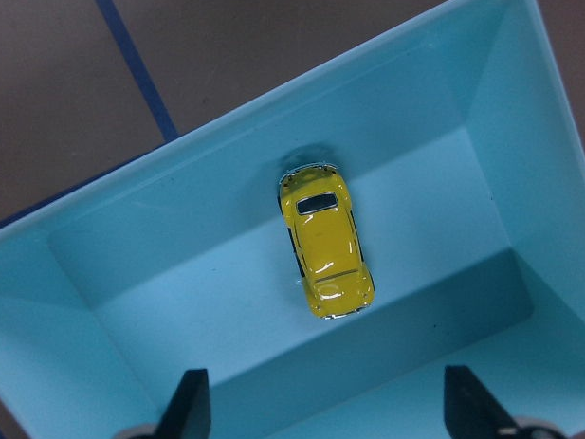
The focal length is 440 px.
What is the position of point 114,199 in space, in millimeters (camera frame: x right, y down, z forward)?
(-119, -13, 295)

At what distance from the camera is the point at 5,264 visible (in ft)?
0.858

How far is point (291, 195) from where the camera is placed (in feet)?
0.915

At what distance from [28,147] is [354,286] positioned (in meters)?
0.237

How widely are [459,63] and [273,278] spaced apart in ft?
0.614

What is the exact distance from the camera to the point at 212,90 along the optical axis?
0.953ft

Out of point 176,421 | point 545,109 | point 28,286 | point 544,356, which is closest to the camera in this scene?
point 176,421

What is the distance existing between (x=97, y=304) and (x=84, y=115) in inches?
5.25

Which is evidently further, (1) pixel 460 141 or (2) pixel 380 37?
(1) pixel 460 141

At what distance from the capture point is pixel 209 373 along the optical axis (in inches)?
13.19

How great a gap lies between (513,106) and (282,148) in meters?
0.139

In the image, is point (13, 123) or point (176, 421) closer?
point (176, 421)

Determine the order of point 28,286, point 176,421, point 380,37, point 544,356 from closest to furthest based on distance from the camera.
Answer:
1. point 176,421
2. point 380,37
3. point 28,286
4. point 544,356

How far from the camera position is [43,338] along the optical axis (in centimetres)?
26.9

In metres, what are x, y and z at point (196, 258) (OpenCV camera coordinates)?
(-0.068, 0.028, 0.312)

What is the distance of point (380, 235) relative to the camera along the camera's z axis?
0.314 m

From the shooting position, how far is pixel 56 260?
1.011ft

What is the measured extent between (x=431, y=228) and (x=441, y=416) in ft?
0.421

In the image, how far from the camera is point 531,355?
305mm

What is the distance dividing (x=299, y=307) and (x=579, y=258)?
18.1cm

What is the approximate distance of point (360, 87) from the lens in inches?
11.38

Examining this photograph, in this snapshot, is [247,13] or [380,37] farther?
[247,13]

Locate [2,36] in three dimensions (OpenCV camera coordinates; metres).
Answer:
(-0.187, -0.118, 0.283)
